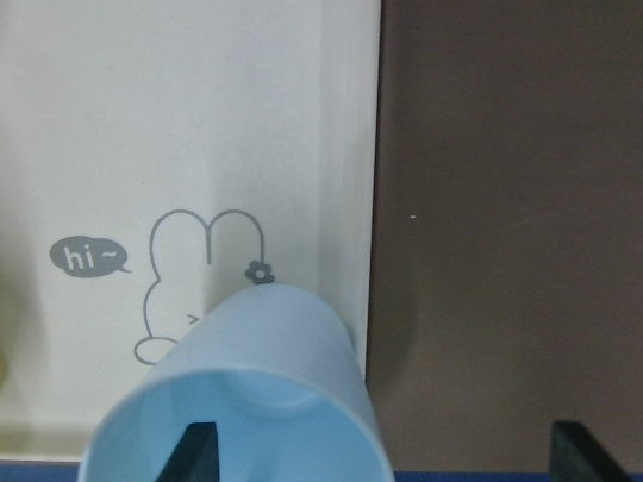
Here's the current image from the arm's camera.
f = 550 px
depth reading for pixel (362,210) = 199 millimetres
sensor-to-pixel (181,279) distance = 210 millimetres
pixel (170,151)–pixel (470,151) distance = 106 millimetres
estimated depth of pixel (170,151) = 197 millimetres
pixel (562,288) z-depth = 207 millimetres
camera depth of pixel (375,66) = 185 millimetres
